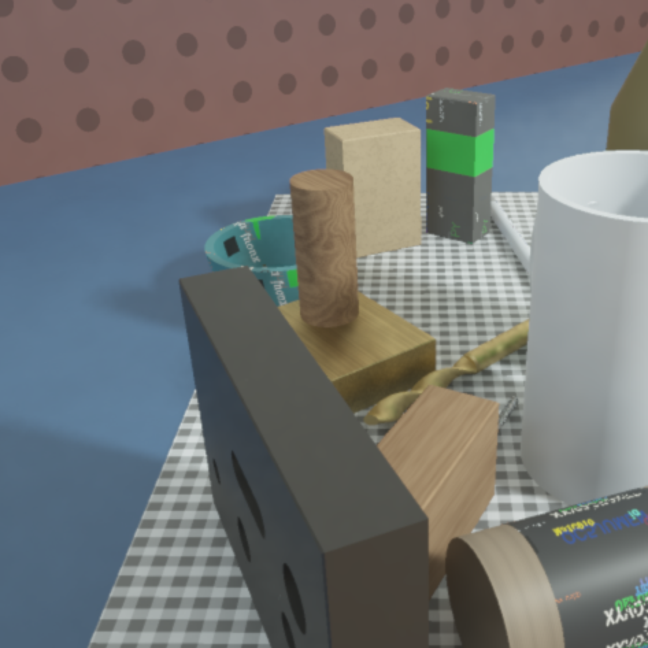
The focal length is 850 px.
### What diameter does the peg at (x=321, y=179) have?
About 3 cm

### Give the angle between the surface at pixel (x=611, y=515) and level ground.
About 6°

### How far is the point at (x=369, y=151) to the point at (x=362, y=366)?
About 17 cm

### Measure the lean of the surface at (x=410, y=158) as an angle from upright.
About 0°

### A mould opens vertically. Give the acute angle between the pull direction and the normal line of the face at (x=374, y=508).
About 0°

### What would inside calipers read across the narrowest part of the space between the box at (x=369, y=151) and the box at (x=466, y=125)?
About 1 cm

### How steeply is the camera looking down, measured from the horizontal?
About 29°

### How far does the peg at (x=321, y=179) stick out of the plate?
About 7 cm

